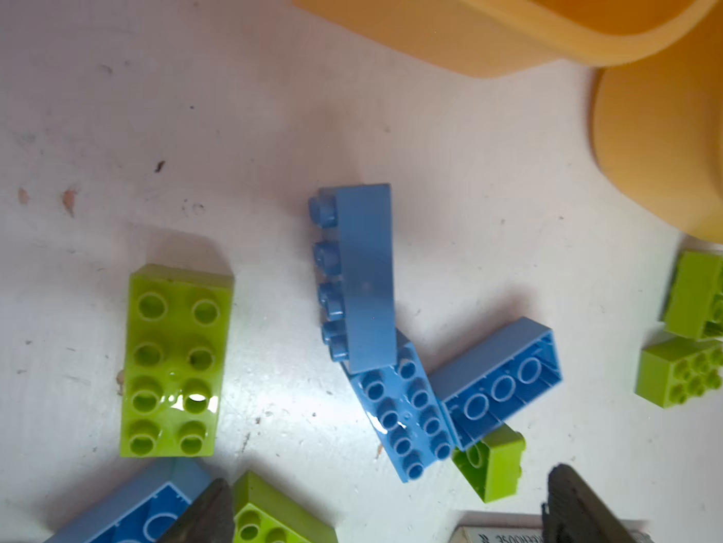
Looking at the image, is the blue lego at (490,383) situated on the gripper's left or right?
Right

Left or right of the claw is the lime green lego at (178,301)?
Left

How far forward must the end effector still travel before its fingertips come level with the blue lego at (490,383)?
7.1 centimeters

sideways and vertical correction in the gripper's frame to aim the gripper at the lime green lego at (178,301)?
Left 6.1 centimeters, then up 3.6 centimeters

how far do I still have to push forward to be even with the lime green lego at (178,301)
4.4 centimeters

